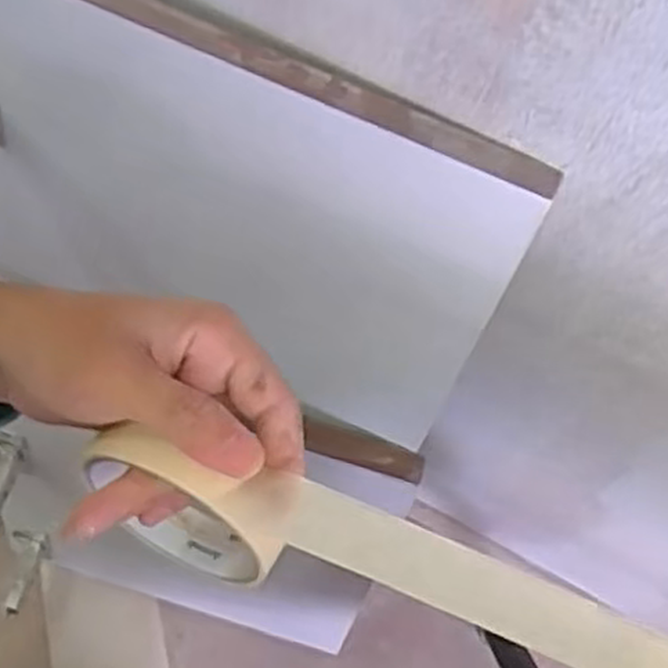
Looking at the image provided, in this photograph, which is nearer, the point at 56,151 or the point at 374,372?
the point at 56,151

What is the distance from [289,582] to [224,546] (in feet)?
1.31

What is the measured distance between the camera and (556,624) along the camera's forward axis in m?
0.32

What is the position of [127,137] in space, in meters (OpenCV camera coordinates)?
(-0.104, -0.099, 0.449)

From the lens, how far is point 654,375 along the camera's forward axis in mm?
484

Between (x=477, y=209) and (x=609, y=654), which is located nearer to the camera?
(x=609, y=654)

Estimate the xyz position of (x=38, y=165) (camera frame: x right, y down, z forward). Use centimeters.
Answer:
(-16.7, -9.5, 50.1)

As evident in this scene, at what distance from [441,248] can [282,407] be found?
13.7 cm

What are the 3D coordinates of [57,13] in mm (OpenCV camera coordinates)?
(-125, -145, 404)

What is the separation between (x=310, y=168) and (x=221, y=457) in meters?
0.16

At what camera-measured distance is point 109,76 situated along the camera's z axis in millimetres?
422

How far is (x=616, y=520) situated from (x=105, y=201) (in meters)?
0.43

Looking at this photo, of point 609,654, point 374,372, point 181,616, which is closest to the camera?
point 609,654

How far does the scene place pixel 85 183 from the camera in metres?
0.49

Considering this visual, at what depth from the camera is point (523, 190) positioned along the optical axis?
1.260 ft

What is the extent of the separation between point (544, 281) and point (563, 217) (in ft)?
0.17

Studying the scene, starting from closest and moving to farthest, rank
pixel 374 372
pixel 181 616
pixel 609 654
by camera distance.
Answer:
pixel 609 654
pixel 374 372
pixel 181 616

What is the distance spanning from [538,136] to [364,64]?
81 millimetres

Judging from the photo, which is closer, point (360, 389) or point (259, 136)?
point (259, 136)

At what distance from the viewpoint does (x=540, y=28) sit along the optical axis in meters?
0.33

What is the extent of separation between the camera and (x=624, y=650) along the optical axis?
1.021 feet

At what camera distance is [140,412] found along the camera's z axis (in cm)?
31.6

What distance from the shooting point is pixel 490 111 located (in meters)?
0.38
